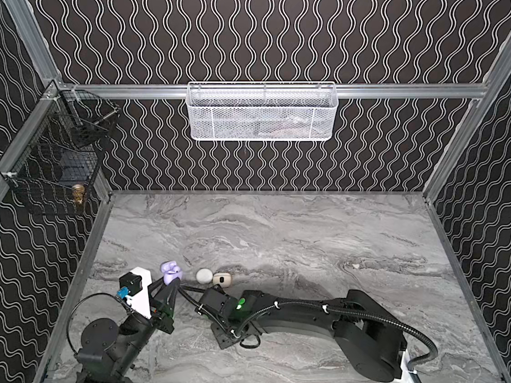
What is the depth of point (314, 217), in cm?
116.1
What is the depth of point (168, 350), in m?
0.879
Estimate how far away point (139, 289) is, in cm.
59.4
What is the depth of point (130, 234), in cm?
111.0
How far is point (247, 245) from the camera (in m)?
1.084
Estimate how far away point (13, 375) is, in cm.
79.9
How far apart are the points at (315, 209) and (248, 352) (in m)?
0.552
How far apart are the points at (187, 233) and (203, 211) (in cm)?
10.6
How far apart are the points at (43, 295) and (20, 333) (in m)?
0.120
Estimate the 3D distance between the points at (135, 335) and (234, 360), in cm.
33.6
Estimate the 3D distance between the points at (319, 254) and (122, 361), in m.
0.669
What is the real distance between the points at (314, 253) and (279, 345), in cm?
31.9
